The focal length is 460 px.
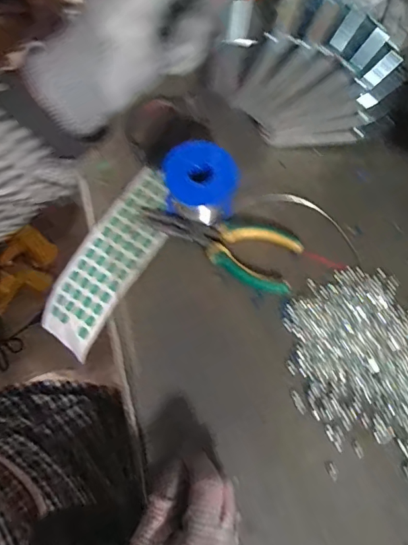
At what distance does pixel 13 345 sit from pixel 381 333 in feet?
3.35

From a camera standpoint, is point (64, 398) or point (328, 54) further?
point (64, 398)

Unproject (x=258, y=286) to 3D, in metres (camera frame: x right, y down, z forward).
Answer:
(0.052, 0.013, 0.440)

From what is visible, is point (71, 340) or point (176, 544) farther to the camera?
point (71, 340)

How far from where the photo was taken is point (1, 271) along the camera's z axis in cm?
123.6

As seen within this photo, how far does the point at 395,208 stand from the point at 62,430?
0.44 metres

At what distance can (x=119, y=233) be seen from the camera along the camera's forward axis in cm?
46.4

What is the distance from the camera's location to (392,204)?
1.593ft

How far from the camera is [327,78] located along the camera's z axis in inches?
15.35

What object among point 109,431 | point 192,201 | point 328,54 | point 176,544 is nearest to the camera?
point 176,544

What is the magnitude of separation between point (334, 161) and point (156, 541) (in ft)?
1.26

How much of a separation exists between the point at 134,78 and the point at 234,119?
22.4 centimetres

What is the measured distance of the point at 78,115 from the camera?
29.0 centimetres

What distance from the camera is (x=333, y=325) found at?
0.43 meters

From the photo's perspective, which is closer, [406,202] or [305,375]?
[305,375]

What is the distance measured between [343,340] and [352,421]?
0.07 metres

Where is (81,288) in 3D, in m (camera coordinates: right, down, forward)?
(-0.117, 0.014, 0.454)

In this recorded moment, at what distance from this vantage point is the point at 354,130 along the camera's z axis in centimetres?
47.7

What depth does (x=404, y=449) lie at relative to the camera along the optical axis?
0.40 meters

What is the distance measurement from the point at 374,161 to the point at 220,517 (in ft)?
1.23

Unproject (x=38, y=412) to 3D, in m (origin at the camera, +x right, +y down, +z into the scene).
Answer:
(-0.184, 0.155, 0.541)

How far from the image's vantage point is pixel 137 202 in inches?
18.52

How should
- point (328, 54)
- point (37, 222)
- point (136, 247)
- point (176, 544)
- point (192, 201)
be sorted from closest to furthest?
point (176, 544) < point (328, 54) < point (192, 201) < point (136, 247) < point (37, 222)
